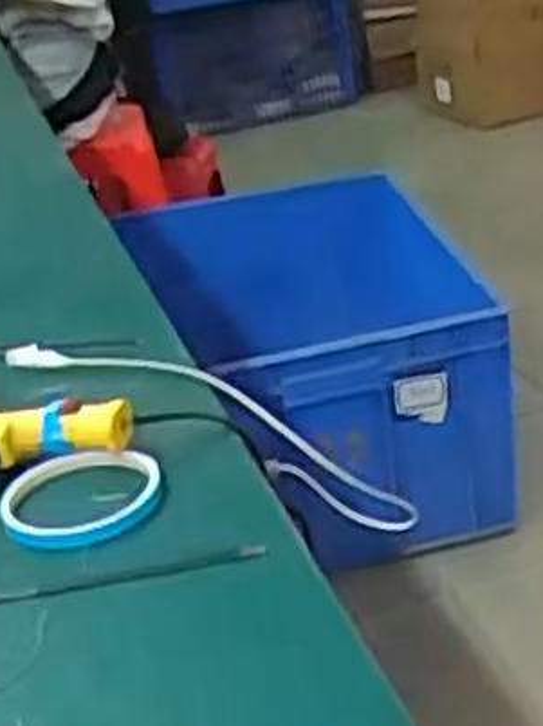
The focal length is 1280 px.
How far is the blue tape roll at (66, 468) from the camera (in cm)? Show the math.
Endpoints: (0, 515), (163, 485)
True span ≈ 8.8 cm
Span in pixels = √((163 − 0)² + (515 − 485)²) = 166 px
Depth = focal length × true span / span in pixels = 1280 × 8.8 / 166 = 67.9 cm
